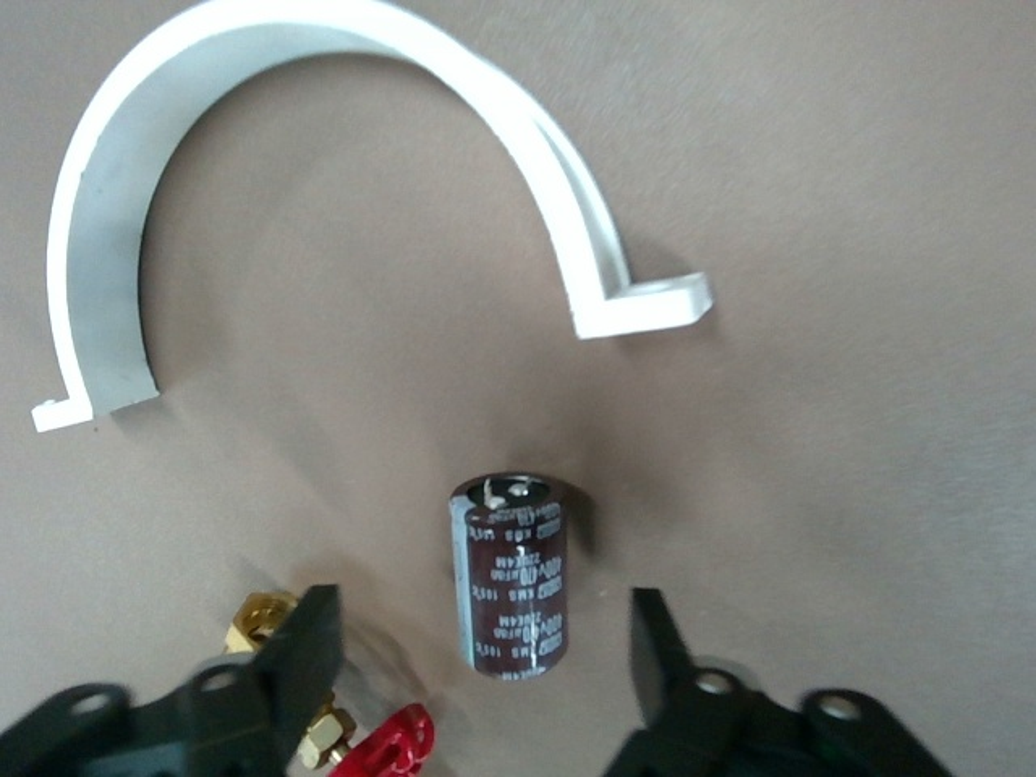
How much jaw opening does the dark brown cylindrical electrolytic capacitor require? Tell me briefly.
=> That'd be about 28 mm.
Compare the depth of the red valve and the dark brown cylindrical electrolytic capacitor. Which is farther? Tell me briefly.
=> It would be the red valve.
What is the real-world size of the dark brown cylindrical electrolytic capacitor at its longest? Tell me briefly.
=> I'd put the dark brown cylindrical electrolytic capacitor at 52 mm.
